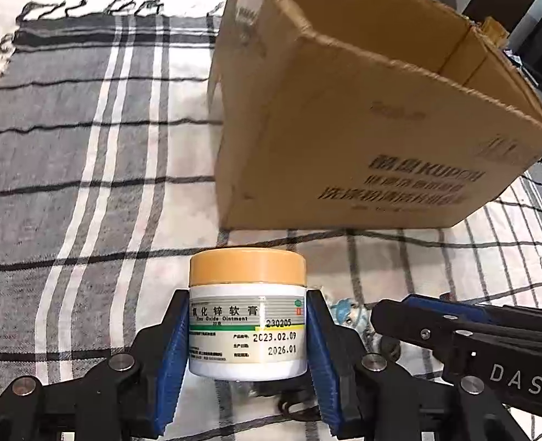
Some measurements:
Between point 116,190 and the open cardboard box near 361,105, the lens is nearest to the open cardboard box near 361,105.
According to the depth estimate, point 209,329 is 9 centimeters from the camera.
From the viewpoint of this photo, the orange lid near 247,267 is 10 centimeters away.
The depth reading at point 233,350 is 9 centimeters.
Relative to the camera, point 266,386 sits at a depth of 16 centimeters.
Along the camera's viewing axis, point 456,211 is 26 centimeters out.
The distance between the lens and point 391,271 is 26 centimeters.
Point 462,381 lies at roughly 7 centimeters from the camera.
